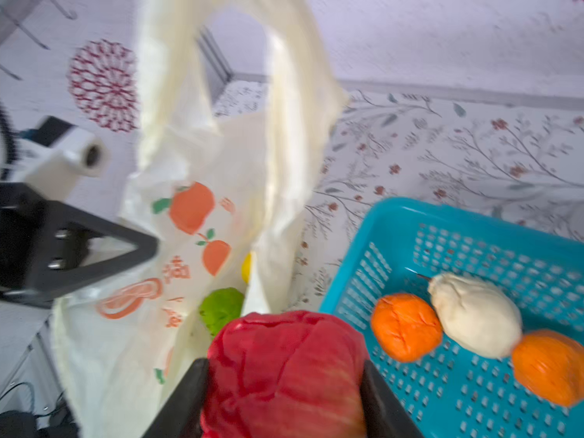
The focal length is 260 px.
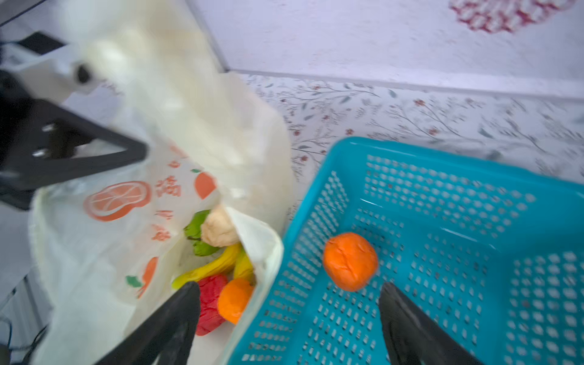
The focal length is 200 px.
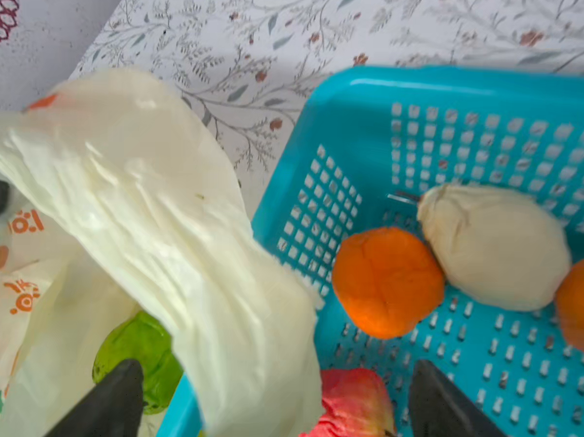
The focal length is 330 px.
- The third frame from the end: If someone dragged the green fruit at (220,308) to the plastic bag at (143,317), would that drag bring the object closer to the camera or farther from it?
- Closer.
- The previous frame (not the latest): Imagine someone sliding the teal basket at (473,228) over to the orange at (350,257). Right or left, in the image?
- Left.
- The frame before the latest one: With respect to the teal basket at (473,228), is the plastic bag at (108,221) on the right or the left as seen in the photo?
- Left.
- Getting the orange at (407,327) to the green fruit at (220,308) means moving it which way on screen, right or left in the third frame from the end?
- Left.
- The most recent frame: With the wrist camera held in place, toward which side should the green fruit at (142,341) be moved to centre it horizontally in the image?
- Right.
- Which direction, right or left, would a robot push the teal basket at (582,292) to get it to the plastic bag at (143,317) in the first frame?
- Left.
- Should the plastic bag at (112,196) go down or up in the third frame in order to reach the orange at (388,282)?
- Down.
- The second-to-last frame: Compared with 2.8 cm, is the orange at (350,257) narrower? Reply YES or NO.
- NO.
